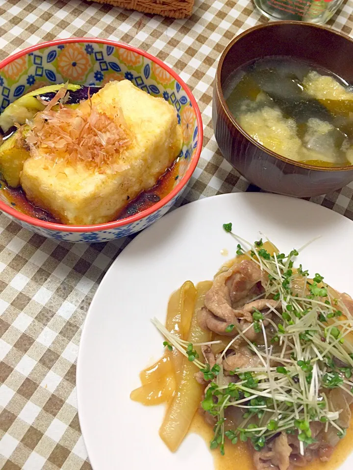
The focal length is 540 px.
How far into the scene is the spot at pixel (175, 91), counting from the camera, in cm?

About 36.4 cm

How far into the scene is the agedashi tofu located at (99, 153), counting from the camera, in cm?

About 32.8 cm

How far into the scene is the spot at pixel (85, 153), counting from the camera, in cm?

About 33.0 cm

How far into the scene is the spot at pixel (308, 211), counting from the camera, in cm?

About 36.6 cm

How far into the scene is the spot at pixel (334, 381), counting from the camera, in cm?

About 31.4 cm

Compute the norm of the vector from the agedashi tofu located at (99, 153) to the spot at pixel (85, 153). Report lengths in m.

About 0.009 m

